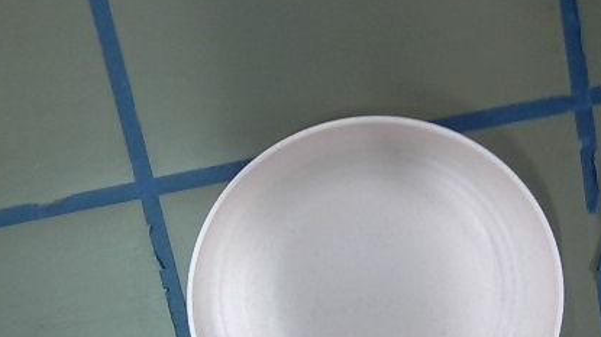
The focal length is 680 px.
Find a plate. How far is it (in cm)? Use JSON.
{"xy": [377, 291], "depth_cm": 38.0}
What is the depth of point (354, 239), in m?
0.375
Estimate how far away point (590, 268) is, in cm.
38.4
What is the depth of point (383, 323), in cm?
38.4
